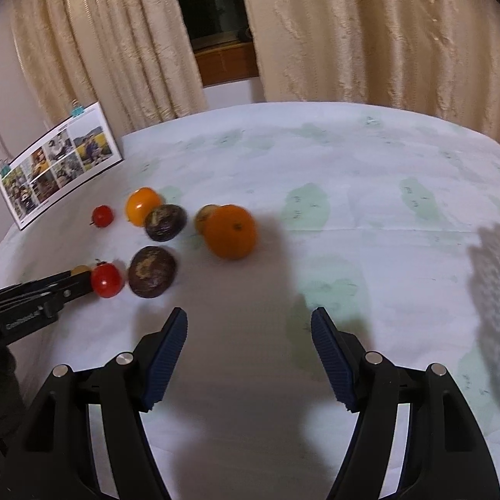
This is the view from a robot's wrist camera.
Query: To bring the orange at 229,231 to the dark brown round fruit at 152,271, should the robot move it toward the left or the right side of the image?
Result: left
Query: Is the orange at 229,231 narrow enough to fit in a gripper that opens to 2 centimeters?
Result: nope
